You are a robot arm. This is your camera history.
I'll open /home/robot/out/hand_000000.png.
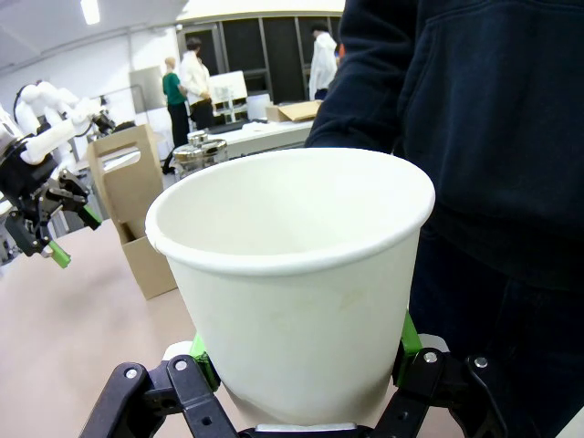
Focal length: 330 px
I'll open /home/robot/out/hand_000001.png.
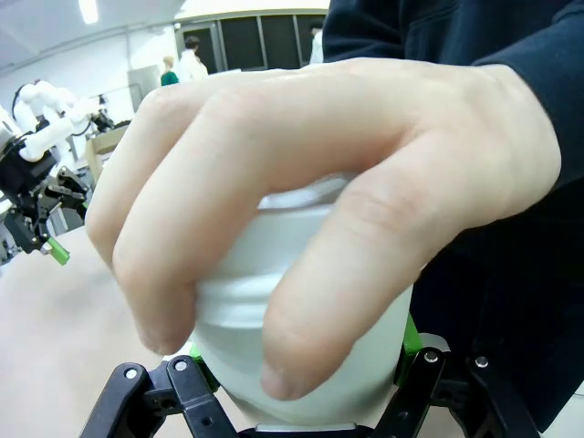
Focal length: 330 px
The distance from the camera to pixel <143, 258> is 2.5 inches.
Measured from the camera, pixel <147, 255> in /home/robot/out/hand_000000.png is 16.4 inches away.
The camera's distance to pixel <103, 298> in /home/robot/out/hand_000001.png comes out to 17.3 inches.
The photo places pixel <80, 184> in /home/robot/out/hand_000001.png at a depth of 16.9 inches.
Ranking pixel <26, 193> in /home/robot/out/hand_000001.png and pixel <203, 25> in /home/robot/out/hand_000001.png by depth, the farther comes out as pixel <203, 25> in /home/robot/out/hand_000001.png.
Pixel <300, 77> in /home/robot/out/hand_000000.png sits 261.3 inches from the camera.
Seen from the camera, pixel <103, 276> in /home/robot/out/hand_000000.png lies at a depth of 19.9 inches.
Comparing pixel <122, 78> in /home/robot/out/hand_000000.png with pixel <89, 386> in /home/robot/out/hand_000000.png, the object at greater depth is pixel <122, 78> in /home/robot/out/hand_000000.png.
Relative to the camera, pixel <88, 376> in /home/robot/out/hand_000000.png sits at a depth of 12.0 inches.
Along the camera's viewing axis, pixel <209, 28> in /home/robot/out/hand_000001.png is 219.1 inches out.
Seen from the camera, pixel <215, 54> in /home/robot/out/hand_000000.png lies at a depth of 227.9 inches.
